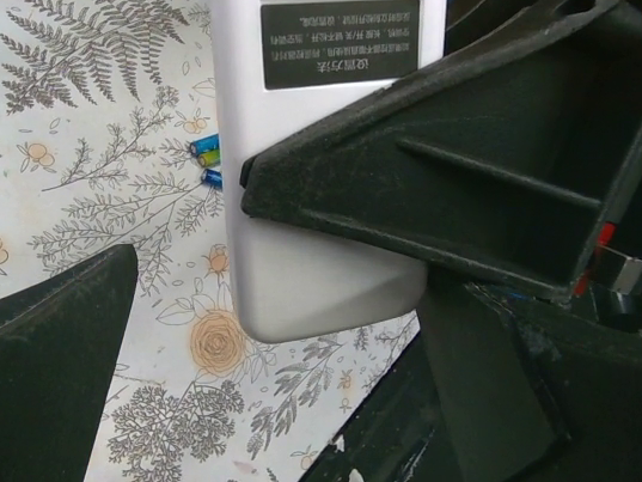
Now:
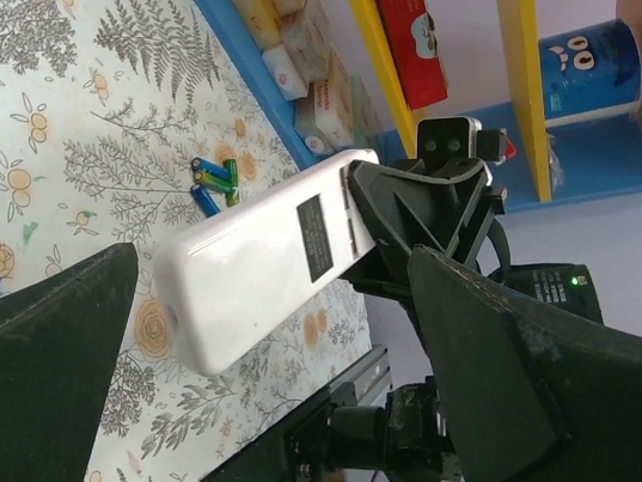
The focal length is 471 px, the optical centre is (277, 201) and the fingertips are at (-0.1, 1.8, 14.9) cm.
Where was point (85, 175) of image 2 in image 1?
[68, 256]
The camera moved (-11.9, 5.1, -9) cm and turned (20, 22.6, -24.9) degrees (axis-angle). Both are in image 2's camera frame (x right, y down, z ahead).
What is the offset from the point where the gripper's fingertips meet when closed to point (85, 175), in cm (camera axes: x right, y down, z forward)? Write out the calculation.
Same point in image 1: (68, 256)
Lens distortion: small
Corrected for the turn = (68, 256) rotated by (-20, -22.6, 24.9) degrees = (-301, 291)
Disparity in x = -301 − 85 = -386 px
Pixels from centre = -301 − 277 = -578 px
Depth = (focal length × move right − pixels from centre × move ahead) ÷ disparity = (471 × (-11.9) − (-578) × (-9)) ÷ (-386) = (-5604.9 − 5202) ÷ (-386) = -10806.9 ÷ (-386) = 28.0 cm
Right of the camera = (x − centre x) × depth ÷ focal length = (85 − 277) × 28.0 ÷ 471 = -11.4 cm
Down from the camera = (y − centre y) × depth ÷ focal length = (175 − 201) × 28.0 ÷ 471 = -1.5 cm
Offset = (right, down, depth) − fingertips = (-11.4, -1.5, 28.0) − (-0.1, 1.8, 14.9) = (-11.3, -3.3, 13.1) cm
Is that point where the fingertips would close? no
